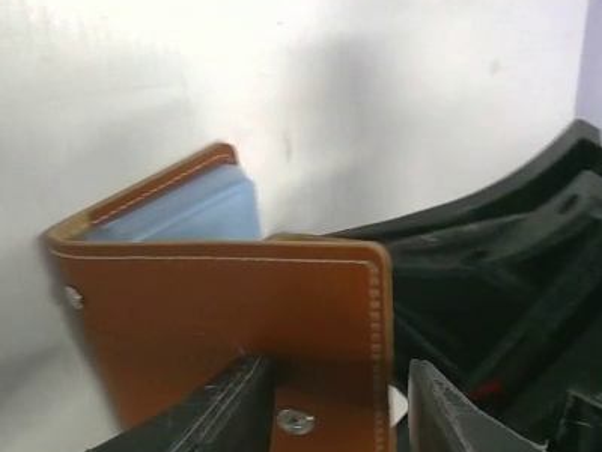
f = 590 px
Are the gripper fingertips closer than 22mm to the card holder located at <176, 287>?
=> No.
